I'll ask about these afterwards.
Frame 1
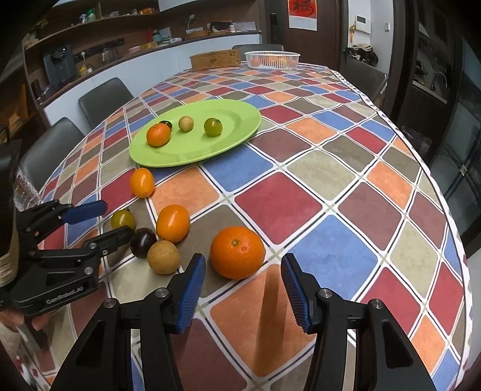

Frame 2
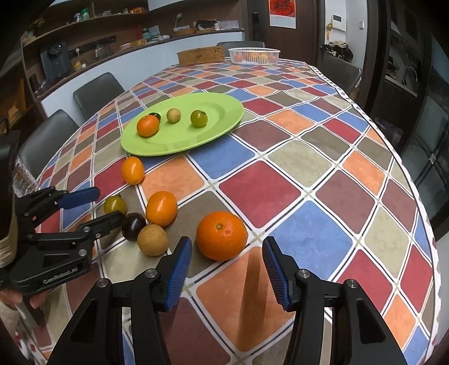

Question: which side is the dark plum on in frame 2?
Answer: left

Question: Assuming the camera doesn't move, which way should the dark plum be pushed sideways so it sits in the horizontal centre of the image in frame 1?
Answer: right

